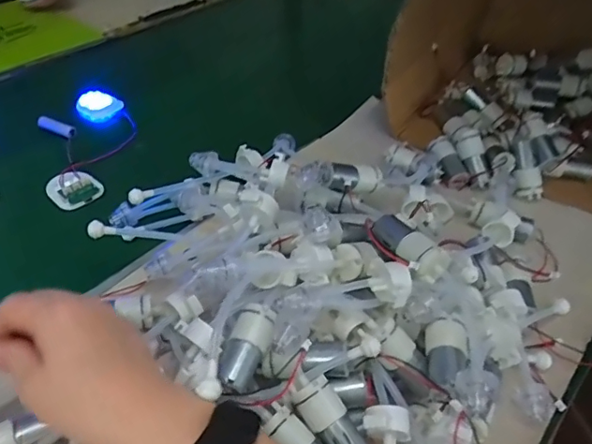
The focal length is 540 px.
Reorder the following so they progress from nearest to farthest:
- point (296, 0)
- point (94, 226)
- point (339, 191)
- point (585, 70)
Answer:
point (94, 226) < point (339, 191) < point (585, 70) < point (296, 0)

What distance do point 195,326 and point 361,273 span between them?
0.123 meters

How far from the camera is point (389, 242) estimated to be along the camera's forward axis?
1.320 feet

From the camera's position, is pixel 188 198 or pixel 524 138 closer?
pixel 188 198

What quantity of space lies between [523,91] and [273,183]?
0.410 m

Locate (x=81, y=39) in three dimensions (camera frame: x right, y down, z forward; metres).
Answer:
(-0.324, -0.276, 0.793)

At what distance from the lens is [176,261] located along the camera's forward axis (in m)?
0.434

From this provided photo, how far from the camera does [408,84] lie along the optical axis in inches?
25.72

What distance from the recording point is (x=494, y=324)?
38.5 centimetres

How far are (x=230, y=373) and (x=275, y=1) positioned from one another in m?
1.112

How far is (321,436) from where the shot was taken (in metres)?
0.338

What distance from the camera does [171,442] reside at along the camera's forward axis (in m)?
0.261

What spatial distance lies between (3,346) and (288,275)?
0.186 m

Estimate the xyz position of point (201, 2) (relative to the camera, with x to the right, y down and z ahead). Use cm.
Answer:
(-16.6, -38.7, 93.5)

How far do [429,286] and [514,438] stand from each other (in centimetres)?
12.7

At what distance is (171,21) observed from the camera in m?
0.905

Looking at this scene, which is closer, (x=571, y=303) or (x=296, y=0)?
(x=571, y=303)

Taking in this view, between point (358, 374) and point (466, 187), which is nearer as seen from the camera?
point (358, 374)

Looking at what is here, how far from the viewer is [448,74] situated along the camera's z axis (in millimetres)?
710

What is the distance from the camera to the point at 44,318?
27.2cm

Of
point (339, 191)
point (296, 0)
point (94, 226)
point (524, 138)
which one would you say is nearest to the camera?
point (94, 226)

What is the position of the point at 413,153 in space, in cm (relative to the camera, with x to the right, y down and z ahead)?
(13.1, -7.7, 60.7)

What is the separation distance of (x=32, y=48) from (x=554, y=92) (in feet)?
2.347
